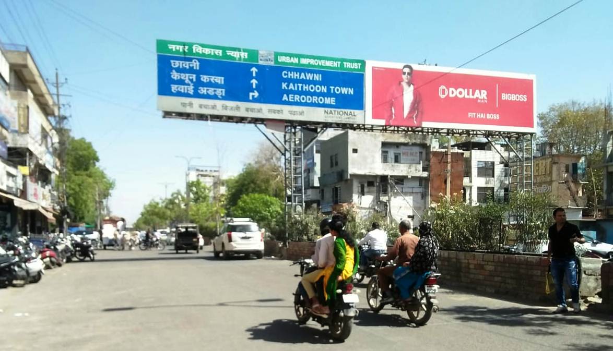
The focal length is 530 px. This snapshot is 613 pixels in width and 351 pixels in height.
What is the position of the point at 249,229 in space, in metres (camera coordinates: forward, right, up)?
(24.86, -2.68, -2.55)

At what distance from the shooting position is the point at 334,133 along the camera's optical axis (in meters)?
64.8

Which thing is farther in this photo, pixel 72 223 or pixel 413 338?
pixel 72 223

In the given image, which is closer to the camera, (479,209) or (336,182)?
(479,209)

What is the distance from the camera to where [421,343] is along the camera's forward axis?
6.91m

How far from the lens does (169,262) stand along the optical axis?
24.2 m

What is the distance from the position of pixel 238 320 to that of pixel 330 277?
2238mm

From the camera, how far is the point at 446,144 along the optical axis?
64.9 meters

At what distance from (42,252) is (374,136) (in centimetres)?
3412

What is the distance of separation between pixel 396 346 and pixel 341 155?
44239 millimetres

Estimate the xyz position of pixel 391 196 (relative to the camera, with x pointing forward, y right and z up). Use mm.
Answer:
(50062, 8022, -2024)

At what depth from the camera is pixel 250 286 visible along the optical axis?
1327cm

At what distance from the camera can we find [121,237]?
46.3 meters

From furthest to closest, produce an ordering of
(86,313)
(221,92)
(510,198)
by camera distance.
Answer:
(221,92)
(510,198)
(86,313)

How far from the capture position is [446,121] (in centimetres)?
2955

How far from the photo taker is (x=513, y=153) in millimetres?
34875

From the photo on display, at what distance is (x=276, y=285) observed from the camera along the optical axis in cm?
1353

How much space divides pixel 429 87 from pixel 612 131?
72.9 feet

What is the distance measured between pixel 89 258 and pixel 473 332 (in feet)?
84.9

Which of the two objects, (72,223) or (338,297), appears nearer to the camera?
(338,297)

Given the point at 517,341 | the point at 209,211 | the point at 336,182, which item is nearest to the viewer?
the point at 517,341

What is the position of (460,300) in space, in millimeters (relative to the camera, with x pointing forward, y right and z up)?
(10719, 3123, -2537)

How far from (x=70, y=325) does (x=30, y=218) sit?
41248mm
